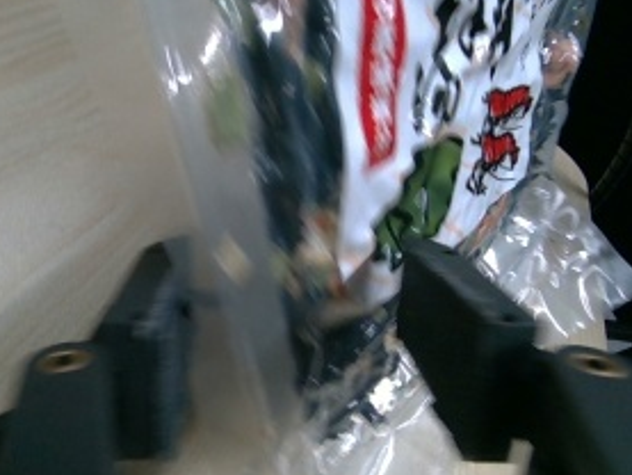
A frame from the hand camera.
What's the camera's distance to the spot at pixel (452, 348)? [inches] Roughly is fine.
Maybe 3 inches.
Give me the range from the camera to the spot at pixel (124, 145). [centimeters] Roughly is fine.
Maybe 16 centimeters.
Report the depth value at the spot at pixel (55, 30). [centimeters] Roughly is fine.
Estimated at 17 centimeters.
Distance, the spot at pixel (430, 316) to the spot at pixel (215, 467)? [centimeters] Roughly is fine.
Estimated: 7 centimeters.
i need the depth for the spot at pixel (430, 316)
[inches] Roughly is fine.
Maybe 4 inches.
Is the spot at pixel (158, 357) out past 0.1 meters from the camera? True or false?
false
